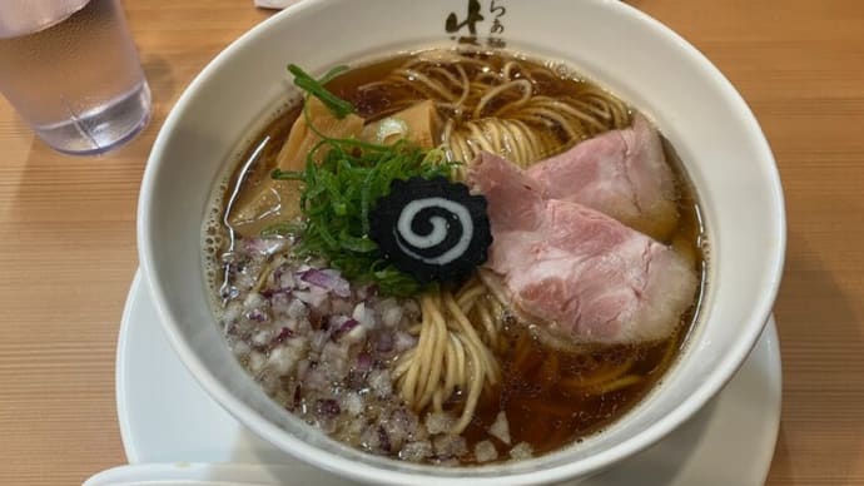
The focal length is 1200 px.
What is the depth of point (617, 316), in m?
0.375
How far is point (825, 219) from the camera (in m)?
0.439
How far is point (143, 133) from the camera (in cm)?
48.8
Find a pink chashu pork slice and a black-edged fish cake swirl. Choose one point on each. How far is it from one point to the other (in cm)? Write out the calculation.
Pink chashu pork slice: pixel (579, 263), depth ≈ 38.2 cm
Black-edged fish cake swirl: pixel (432, 228), depth ≈ 37.1 cm
Difference across the image ≈ 4.8 cm
Depth difference = 38.2 - 37.1 = 1.1 cm
Straight-line distance = √(difference across the image² + depth difference²) = √(4.8² + 1.1²) = 4.9 cm
